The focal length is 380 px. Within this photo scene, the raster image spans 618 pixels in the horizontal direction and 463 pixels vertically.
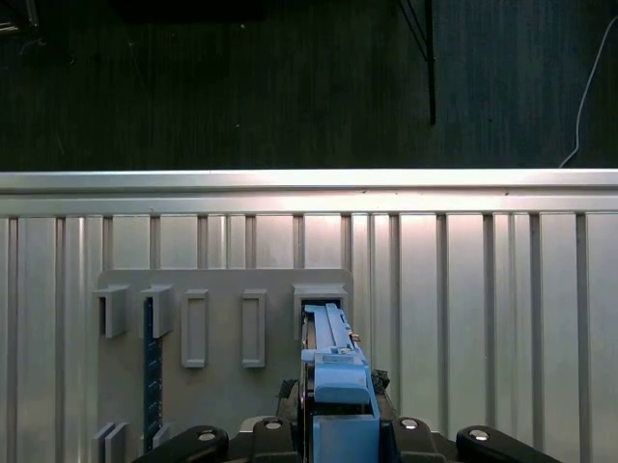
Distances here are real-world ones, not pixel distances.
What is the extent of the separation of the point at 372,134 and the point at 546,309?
908 mm

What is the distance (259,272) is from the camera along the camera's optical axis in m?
0.31

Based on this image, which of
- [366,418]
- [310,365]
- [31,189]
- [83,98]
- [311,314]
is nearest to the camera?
[366,418]

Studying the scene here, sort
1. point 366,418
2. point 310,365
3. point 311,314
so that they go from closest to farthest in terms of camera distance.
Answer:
1. point 366,418
2. point 310,365
3. point 311,314

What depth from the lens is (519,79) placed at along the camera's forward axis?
1174 mm

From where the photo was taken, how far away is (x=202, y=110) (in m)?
1.14

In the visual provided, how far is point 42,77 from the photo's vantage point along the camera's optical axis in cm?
113.4

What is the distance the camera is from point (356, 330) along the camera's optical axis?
0.32 m

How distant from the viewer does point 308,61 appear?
1147mm

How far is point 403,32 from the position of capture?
1159 millimetres

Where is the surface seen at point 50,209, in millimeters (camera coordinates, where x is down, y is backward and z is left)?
(-22, -312, 213)

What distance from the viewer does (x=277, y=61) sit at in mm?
1145

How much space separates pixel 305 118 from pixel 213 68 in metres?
0.32

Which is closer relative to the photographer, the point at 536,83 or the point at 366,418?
the point at 366,418

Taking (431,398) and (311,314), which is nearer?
(311,314)

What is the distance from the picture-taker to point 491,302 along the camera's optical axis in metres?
0.32

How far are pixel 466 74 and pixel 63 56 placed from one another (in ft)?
4.02

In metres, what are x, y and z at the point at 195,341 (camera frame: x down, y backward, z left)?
(0.083, -0.299, 0.089)

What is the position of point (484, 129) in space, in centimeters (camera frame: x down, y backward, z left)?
(-32.6, -116.3, -53.6)

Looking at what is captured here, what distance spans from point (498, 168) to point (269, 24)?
2.696 ft

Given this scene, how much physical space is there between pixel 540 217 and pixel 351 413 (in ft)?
0.92

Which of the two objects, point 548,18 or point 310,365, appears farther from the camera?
point 548,18

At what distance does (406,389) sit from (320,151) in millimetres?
911
